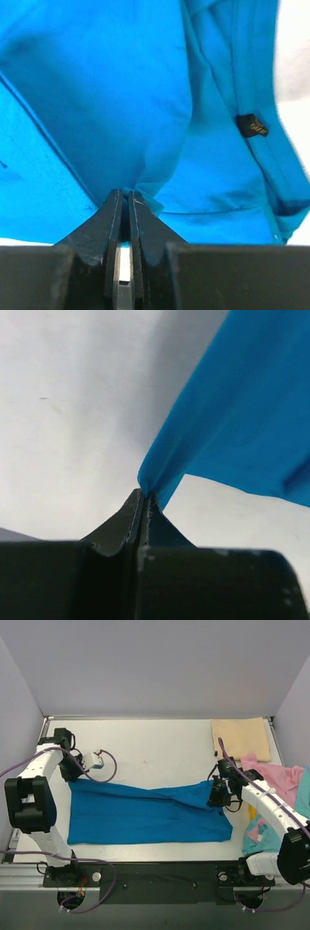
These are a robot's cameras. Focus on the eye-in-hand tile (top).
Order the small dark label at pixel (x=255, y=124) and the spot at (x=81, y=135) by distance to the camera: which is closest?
the small dark label at pixel (x=255, y=124)
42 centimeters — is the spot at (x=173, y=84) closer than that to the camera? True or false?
true
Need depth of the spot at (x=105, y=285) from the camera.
approx. 6.1 centimeters
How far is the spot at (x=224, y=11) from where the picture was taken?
approx. 16.3 centimeters
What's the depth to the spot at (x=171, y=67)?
approx. 17.6 centimeters
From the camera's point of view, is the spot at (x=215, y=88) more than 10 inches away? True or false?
false
